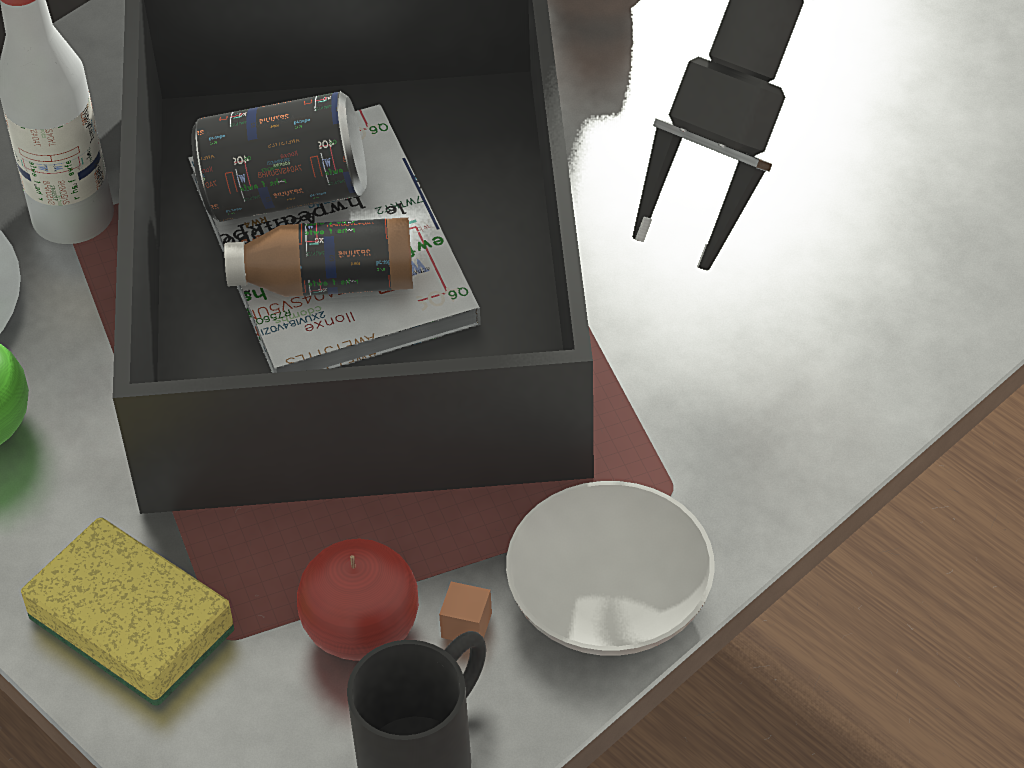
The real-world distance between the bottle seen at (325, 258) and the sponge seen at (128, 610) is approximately 0.29 m.
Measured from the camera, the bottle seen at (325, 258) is 1.73 m away.
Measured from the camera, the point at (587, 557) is 1.64 m away.
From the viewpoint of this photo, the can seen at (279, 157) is 1.75 m away.
